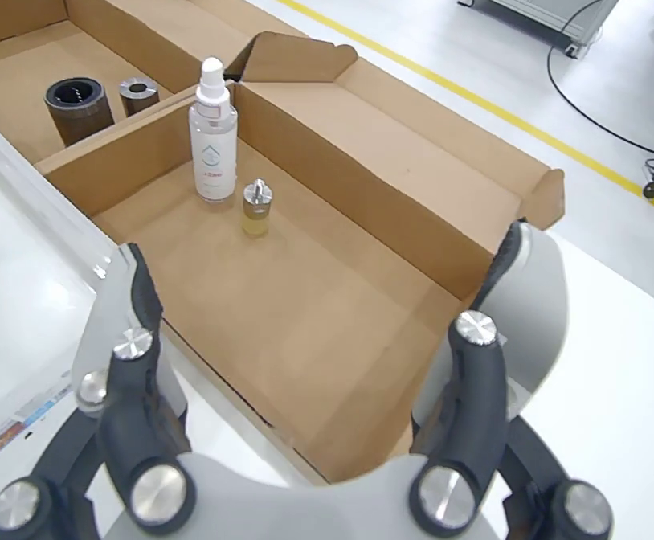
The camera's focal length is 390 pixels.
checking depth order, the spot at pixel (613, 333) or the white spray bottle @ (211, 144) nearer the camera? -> The white spray bottle @ (211, 144)
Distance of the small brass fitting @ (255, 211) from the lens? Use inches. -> 13.3 inches
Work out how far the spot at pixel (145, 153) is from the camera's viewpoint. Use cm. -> 34.8 centimetres
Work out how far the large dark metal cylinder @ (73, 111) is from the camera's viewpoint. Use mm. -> 320 millimetres
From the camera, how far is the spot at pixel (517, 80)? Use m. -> 1.990 metres
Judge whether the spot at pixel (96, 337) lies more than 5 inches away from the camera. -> No
